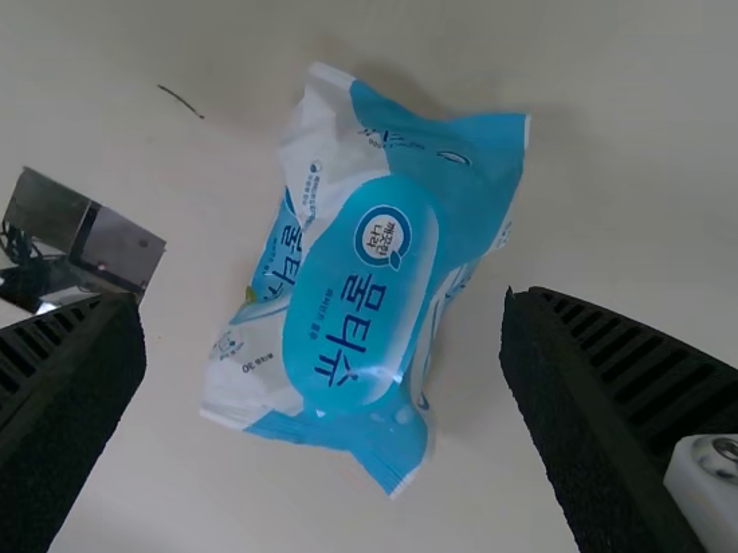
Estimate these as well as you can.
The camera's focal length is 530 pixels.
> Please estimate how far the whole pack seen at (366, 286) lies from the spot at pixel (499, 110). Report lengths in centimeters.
Just about 9.8 cm.
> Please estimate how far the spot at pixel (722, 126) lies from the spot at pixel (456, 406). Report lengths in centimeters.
Just about 15.5 cm.
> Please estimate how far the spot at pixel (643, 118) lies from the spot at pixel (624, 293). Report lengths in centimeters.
Just about 7.0 cm.
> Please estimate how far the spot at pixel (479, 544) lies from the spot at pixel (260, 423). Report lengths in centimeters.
Just about 12.1 cm.
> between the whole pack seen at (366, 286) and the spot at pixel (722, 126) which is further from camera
The more distant is the spot at pixel (722, 126).
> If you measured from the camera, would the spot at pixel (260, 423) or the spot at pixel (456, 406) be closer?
The spot at pixel (260, 423) is closest.
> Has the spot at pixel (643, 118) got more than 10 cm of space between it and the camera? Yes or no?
Yes.
